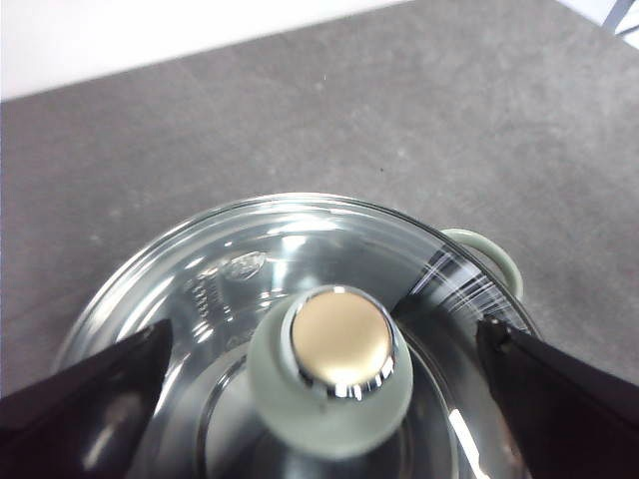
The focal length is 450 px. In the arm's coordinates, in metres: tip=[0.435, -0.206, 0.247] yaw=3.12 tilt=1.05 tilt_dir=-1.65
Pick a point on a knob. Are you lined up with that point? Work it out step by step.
Knob: pixel (338, 374)
Spot straight below the gripper: (313, 394)
Gap right in the image ≈ 0.009 m
Gap up in the image ≈ 0.005 m
Image right, in the arm's axes = (cos(yaw), sin(yaw)) = (cos(3.12), sin(3.12)) = (-1.000, 0.022)
Image up, in the arm's axes = (-sin(yaw), cos(yaw)) = (-0.022, -1.000)
Move = gap right × image right + gap up × image up = 0.009 × (-1.000, 0.022) + 0.005 × (-0.022, -1.000) = (-0.009, -0.005) m
Target = tip + move = (0.435, -0.206) + (-0.009, -0.005) = (0.426, -0.211) m
Length of the move = √((-0.009)² + (-0.005)²) = 0.010 m
Lined up (within 0.02 m)? 0.010 < 0.02, so yes
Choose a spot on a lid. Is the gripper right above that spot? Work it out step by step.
Lid: pixel (241, 270)
Spot straight below the gripper: (313, 394)
Gap right in the image ≈ -0.042 m
Gap up in the image ≈ 0.100 m
Image right, in the arm's axes = (cos(yaw), sin(yaw)) = (cos(3.12), sin(3.12)) = (-1.000, 0.022)
Image up, in the arm's axes = (-sin(yaw), cos(yaw)) = (-0.022, -1.000)
Move = gap right × image right + gap up × image up = -0.042 × (-1.000, 0.022) + 0.100 × (-0.022, -1.000) = (0.040, -0.101) m
Target = tip + move = (0.435, -0.206) + (0.040, -0.101) = (0.475, -0.307) m
Length of the move = √(0.040² + (-0.101)²) = 0.109 m
Lined up (within 0.02 m)? 0.109 ≥ 0.02, so no
